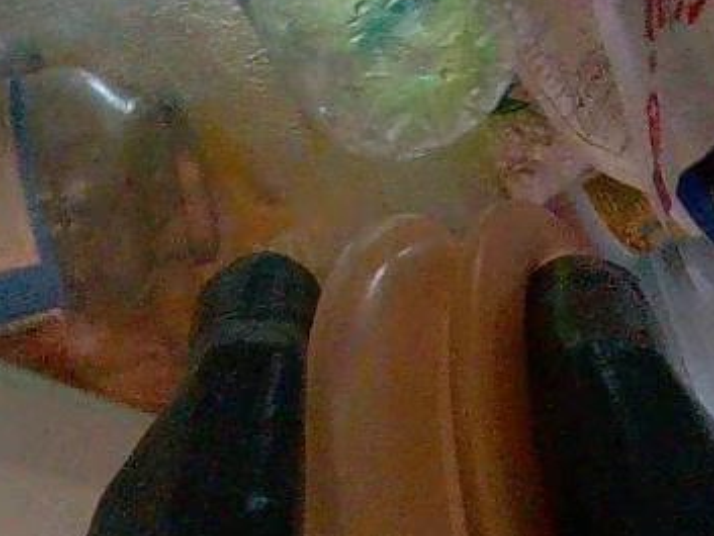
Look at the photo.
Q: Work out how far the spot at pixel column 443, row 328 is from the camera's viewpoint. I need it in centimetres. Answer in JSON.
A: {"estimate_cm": 9}
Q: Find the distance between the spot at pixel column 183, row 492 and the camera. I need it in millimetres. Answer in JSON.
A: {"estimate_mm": 63}
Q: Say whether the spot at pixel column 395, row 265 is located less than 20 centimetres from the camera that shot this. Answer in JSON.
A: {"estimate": true}
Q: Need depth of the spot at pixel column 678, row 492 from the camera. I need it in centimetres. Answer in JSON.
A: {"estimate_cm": 6}
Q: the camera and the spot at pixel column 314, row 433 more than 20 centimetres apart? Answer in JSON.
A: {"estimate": false}
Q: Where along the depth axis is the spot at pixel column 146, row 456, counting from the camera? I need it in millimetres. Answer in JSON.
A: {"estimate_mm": 68}
